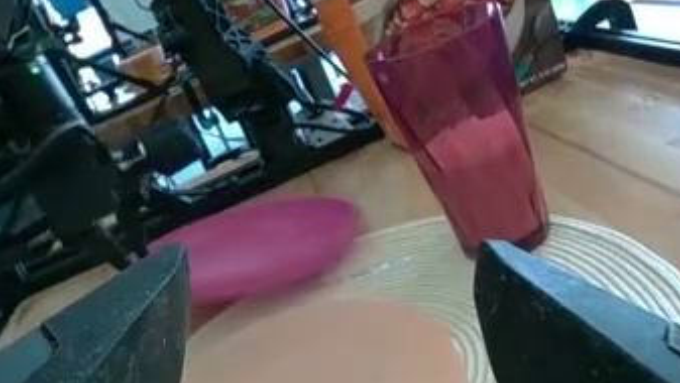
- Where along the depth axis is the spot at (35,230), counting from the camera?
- 0.502 meters
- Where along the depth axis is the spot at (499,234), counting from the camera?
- 0.429 meters
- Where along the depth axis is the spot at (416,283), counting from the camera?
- 0.462 meters
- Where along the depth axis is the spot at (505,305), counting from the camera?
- 0.100 meters
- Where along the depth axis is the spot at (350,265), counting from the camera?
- 0.525 meters
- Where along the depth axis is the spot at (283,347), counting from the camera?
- 0.354 meters
